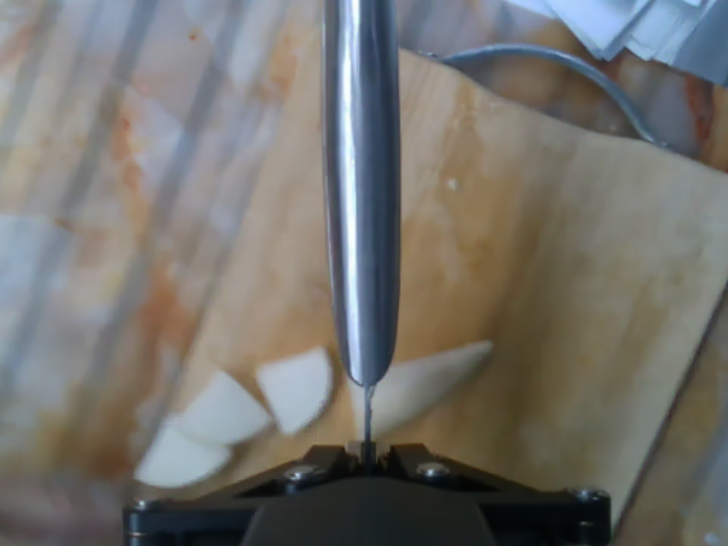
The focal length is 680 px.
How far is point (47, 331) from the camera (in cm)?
34.3
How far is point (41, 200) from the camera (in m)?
0.333
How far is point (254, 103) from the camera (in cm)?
33.1
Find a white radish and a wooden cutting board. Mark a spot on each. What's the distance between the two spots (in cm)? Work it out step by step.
White radish: at (296, 376), depth ~ 33.1 cm
Wooden cutting board: at (577, 229), depth ~ 33.6 cm
Offset in the image plane ~ 15.4 cm
Depth offset = 33.6 - 33.1 = 0.5 cm
Distance = sqrt(offset in the image plane**2 + depth offset**2) = sqrt(15.4**2 + 0.5**2) = 15.4 cm
